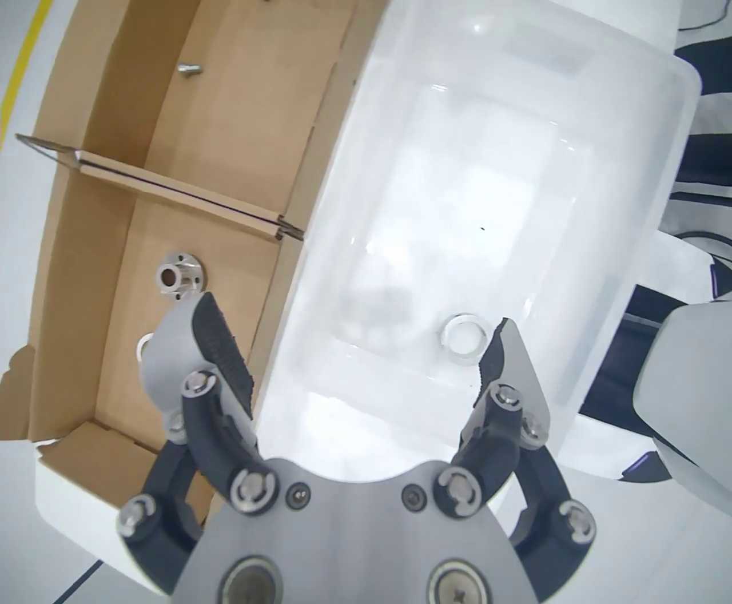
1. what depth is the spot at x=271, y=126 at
About 27.3 centimetres.
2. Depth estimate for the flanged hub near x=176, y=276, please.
About 27.6 centimetres.
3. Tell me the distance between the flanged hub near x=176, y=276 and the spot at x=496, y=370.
About 30.0 centimetres.
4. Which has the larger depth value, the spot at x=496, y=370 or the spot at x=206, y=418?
The spot at x=496, y=370.
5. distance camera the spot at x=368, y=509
About 5.6 centimetres.
